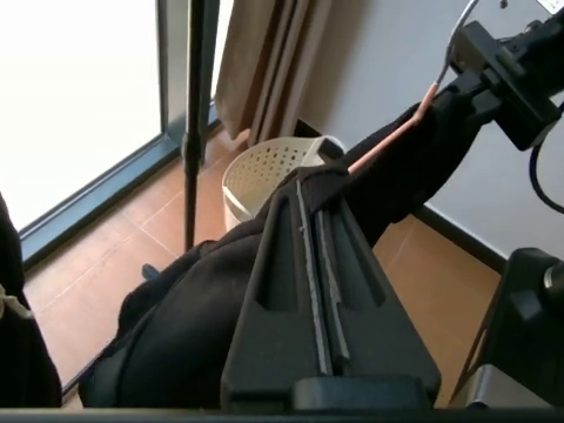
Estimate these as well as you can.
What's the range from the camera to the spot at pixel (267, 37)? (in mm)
1211

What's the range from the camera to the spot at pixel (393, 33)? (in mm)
1187

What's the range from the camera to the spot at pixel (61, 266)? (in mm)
1227

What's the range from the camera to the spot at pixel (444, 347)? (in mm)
1349

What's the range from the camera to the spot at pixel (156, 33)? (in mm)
1154

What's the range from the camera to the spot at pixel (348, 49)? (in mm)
1298

